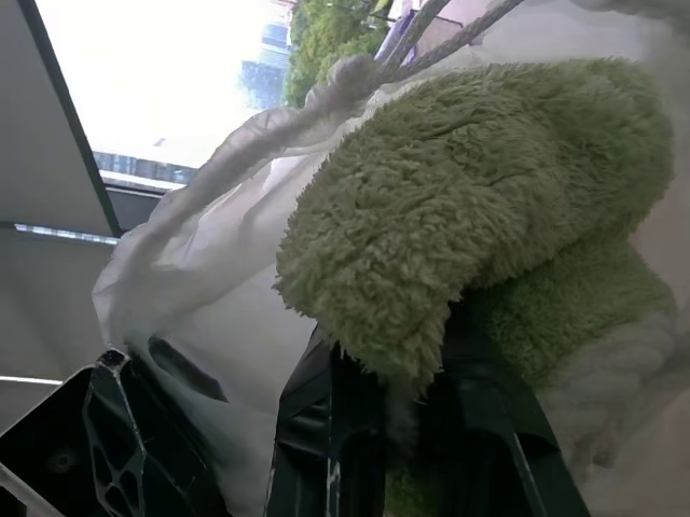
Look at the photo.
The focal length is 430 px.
What's the z-distance of the surface at [621, 156] from the camera? (Unit: centimetres) around 7.6 cm
fluffy light green towel visible? yes
What's the camera's distance to the surface at [523, 233]? (Unit: centimetres) around 6.8 cm
